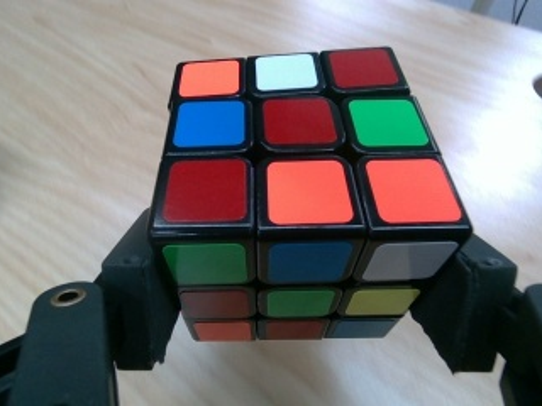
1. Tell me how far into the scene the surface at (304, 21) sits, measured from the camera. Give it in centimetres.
Depth: 31.7cm.
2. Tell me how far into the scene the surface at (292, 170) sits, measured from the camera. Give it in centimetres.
Depth: 6.6cm.
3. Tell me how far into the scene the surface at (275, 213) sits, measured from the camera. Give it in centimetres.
Depth: 6.1cm.
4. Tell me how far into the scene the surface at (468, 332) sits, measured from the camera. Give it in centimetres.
Depth: 6.8cm.
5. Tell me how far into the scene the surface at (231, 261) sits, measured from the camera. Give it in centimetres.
Depth: 6.5cm.
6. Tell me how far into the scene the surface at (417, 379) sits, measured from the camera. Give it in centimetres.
Depth: 14.4cm.
